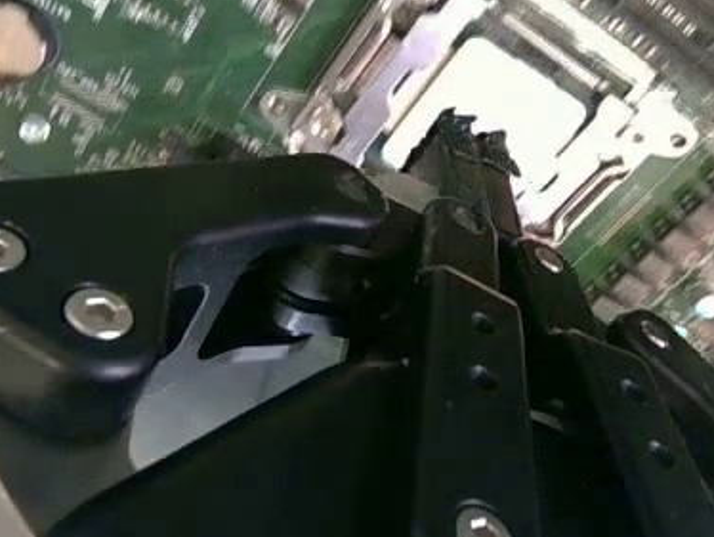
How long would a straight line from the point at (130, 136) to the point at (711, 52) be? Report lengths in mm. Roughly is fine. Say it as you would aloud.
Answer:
One hundred fifty-six millimetres
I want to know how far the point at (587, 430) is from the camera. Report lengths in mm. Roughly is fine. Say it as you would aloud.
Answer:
Eighty-seven millimetres
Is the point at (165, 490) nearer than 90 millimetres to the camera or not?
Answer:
Yes
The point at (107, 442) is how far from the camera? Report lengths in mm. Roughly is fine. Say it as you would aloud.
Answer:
Seventy-four millimetres
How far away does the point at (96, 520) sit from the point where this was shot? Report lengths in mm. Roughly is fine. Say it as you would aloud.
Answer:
Sixty millimetres
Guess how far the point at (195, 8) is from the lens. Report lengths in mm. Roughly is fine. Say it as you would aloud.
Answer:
One hundred eighty-nine millimetres
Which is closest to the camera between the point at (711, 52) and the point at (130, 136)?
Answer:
The point at (711, 52)
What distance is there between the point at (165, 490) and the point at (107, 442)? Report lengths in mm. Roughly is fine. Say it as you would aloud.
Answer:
Twelve millimetres
